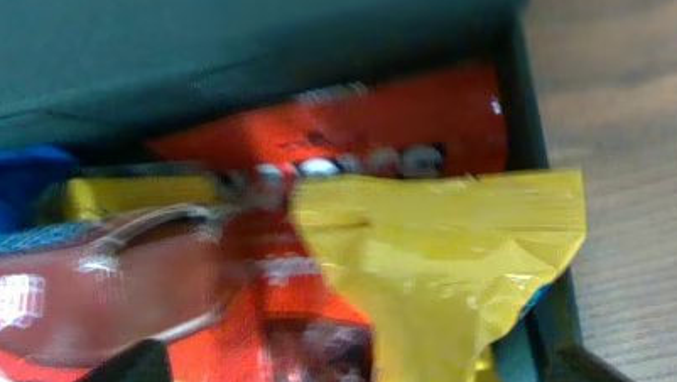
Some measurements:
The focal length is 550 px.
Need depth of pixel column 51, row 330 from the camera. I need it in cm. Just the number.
10.7

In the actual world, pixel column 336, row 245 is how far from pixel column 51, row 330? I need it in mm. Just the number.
59

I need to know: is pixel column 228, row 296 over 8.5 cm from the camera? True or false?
true

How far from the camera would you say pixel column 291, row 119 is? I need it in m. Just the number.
0.164

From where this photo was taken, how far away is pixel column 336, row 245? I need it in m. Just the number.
0.123

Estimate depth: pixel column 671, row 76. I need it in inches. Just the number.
7.3

